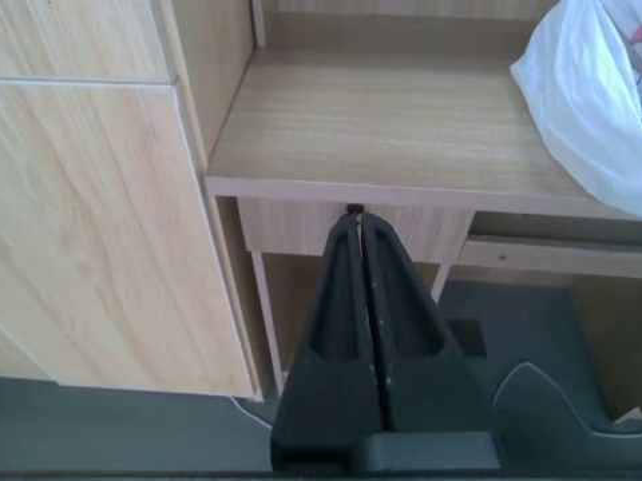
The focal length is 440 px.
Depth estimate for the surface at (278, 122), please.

approx. 57.5 cm

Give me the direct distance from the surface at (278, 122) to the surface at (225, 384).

approx. 57.8 cm

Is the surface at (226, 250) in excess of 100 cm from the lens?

no

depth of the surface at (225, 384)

approx. 89.9 cm

